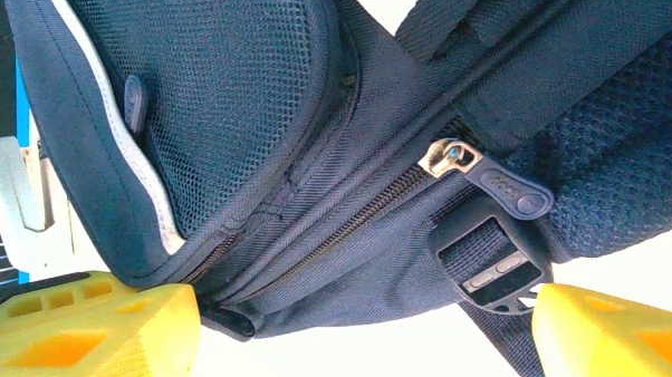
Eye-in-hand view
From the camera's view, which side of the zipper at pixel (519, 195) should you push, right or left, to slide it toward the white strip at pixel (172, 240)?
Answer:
right
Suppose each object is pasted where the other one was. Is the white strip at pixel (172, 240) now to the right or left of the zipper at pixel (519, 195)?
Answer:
right
